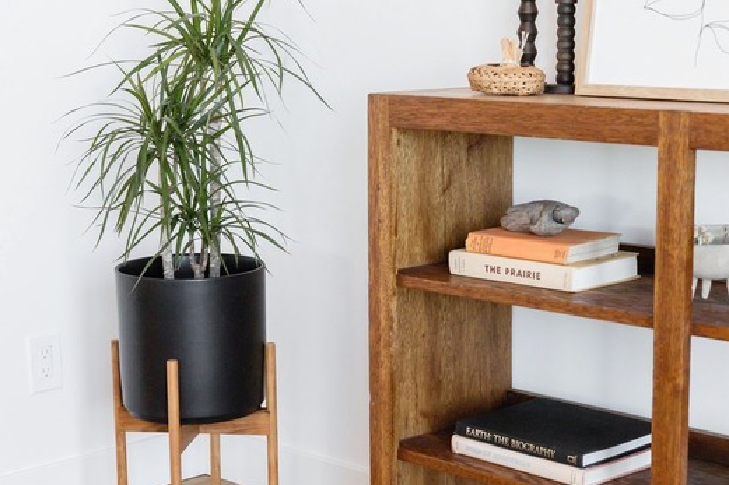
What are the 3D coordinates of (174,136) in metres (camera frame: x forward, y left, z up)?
(2.47, 0.36, 0.20)

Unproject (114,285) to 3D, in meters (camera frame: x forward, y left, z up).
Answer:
(3.00, 0.58, -0.10)

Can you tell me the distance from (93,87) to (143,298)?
645 mm

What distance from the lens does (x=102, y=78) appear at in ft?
9.59

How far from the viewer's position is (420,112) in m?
2.13

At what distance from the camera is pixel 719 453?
7.00 feet

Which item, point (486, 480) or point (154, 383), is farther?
point (154, 383)

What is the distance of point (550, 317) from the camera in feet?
7.92

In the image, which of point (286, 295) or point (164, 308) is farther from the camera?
point (286, 295)

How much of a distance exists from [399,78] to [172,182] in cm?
52

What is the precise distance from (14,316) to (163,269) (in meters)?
0.42

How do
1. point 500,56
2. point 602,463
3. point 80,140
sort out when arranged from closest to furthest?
point 602,463
point 500,56
point 80,140

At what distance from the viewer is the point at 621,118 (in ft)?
6.06

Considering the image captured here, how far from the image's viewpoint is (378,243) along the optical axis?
7.24 ft

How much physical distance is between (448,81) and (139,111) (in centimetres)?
79

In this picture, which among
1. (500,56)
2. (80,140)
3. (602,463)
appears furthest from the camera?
(80,140)

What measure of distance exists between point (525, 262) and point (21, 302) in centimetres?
127

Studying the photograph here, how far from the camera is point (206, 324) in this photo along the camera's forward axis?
8.17 feet

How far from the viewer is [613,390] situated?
2334 mm

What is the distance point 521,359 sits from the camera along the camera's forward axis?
2.48 m

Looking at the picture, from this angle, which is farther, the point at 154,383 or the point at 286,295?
the point at 286,295

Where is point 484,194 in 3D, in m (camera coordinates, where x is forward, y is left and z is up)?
(2.38, -0.23, 0.09)

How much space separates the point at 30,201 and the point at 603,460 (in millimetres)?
1441
